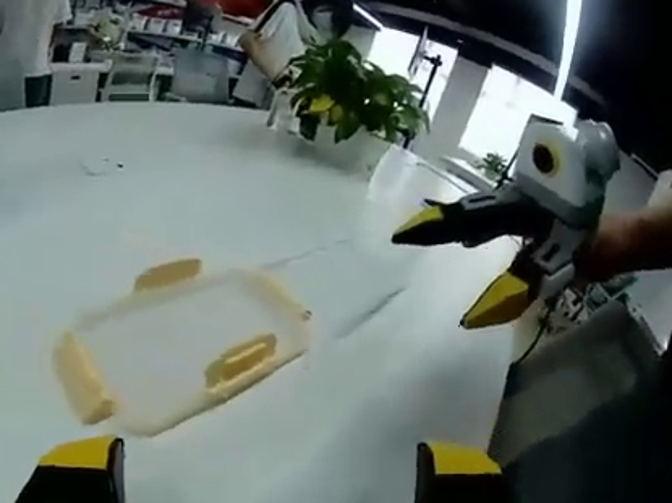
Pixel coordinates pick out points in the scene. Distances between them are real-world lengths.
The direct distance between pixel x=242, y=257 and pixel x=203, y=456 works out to 224 millimeters.
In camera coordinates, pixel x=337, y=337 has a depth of 303 millimeters.
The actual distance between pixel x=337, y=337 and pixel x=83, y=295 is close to 224 millimeters.
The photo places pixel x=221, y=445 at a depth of 171 millimeters.
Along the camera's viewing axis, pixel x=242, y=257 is 352 millimeters out.
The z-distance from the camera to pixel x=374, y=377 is 276 millimeters.
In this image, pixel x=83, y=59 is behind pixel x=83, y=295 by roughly 3117 millimeters.
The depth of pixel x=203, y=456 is 160 millimeters.
